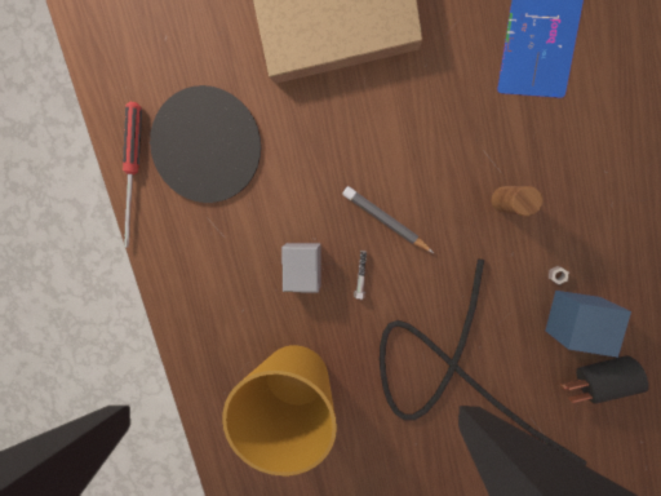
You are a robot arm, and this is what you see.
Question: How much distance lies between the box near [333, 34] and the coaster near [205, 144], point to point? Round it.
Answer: approximately 14 centimetres

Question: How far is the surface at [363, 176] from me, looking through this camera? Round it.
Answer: approximately 33 centimetres

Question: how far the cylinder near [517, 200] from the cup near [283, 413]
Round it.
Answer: approximately 28 centimetres

